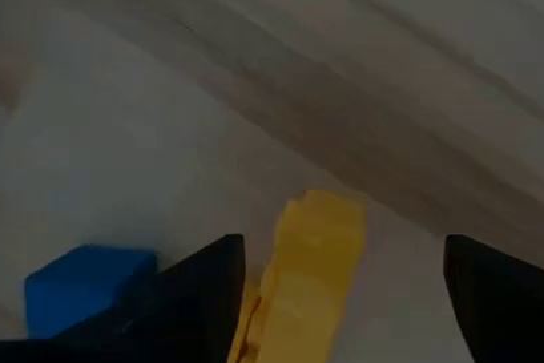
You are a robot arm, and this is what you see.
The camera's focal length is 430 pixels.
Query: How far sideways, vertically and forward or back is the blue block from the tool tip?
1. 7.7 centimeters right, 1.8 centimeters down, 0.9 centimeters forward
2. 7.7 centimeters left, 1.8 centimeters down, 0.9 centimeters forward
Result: 2. 7.7 centimeters left, 1.8 centimeters down, 0.9 centimeters forward
